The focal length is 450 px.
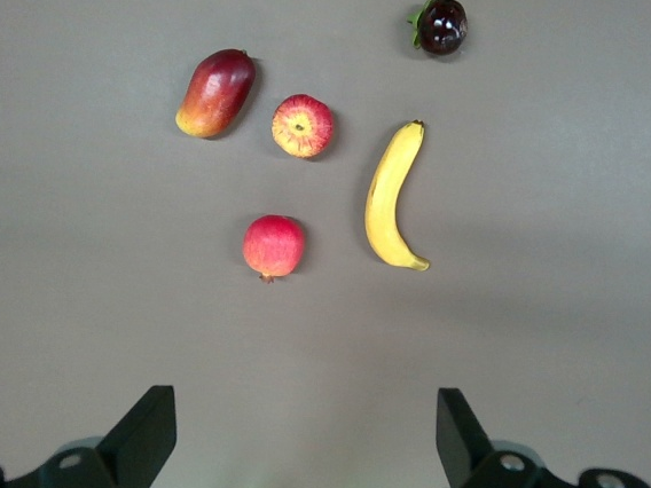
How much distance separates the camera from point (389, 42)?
55.0cm

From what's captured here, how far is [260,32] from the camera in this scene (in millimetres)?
560

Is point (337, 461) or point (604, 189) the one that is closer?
point (604, 189)

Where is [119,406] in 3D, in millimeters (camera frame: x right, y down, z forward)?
(-314, 247, 679)

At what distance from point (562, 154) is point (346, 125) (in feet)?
0.911

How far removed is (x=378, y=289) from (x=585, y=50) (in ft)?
1.293

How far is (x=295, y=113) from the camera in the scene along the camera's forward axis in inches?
20.29

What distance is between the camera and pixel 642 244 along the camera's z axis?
57.0cm

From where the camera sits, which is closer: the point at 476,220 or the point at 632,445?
the point at 476,220

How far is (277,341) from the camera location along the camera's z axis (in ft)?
2.096

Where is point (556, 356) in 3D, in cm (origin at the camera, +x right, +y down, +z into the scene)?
(32.2, 15.7, 60.9)

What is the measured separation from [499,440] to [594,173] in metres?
0.393

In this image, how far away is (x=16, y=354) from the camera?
0.675 meters

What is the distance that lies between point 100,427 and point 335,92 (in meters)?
0.612

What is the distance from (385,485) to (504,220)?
1.419 feet

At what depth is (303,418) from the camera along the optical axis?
2.162 feet

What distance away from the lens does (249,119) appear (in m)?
0.583

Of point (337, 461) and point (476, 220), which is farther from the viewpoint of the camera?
point (337, 461)

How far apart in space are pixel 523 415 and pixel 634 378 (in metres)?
0.159

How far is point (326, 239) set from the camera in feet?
1.985

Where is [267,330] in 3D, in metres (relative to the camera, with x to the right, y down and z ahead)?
(-0.082, 0.124, 0.637)

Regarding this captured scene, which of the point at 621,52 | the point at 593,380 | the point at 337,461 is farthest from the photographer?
the point at 337,461

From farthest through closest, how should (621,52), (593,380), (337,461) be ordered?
(337,461), (593,380), (621,52)
